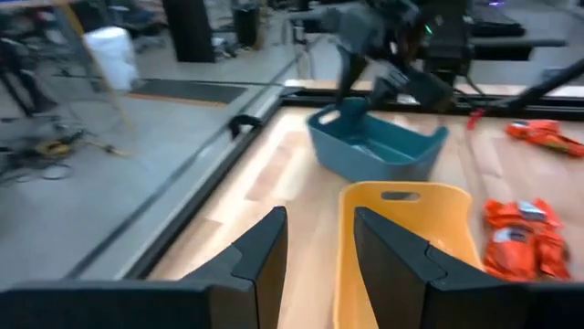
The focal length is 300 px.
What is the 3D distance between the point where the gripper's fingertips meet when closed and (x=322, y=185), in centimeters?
37.6

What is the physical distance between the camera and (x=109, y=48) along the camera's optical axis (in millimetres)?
3268

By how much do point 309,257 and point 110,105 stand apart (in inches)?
140.05

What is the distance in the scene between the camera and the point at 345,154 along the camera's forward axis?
44.7 cm

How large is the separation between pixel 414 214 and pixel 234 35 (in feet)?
15.753

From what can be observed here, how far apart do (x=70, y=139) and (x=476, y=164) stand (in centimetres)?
312.7

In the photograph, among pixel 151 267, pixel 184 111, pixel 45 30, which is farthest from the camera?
pixel 45 30

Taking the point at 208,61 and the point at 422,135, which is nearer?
the point at 422,135

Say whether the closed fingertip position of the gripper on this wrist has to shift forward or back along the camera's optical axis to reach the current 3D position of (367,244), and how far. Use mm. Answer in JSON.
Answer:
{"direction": "back", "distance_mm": 19}

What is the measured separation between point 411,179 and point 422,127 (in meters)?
0.238

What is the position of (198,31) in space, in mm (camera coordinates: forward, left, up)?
(3926, 1286, 1813)

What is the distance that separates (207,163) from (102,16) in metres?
2.812

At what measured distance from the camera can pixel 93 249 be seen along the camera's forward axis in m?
1.558

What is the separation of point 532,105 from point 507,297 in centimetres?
72.7

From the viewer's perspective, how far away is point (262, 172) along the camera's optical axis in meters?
0.530

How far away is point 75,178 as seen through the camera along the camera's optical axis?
2.117 m

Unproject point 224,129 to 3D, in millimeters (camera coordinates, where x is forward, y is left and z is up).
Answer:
(2498, 589, 321)

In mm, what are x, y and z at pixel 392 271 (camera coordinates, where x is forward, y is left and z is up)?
(74, -25, -26)

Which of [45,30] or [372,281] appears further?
[45,30]

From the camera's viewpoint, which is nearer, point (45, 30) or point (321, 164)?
point (321, 164)

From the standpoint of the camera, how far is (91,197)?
1921 mm

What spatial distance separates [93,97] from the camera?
3.452m

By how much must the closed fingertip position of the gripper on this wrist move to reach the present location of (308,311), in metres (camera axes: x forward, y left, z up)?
(0.209, -0.005, -0.136)

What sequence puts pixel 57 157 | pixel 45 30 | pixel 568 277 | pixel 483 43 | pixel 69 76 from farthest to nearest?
pixel 69 76
pixel 45 30
pixel 57 157
pixel 483 43
pixel 568 277

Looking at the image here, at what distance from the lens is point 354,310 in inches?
12.14

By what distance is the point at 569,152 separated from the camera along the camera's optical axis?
1.582ft

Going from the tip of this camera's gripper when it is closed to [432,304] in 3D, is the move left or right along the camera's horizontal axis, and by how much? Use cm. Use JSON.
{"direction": "right", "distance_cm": 1.7}
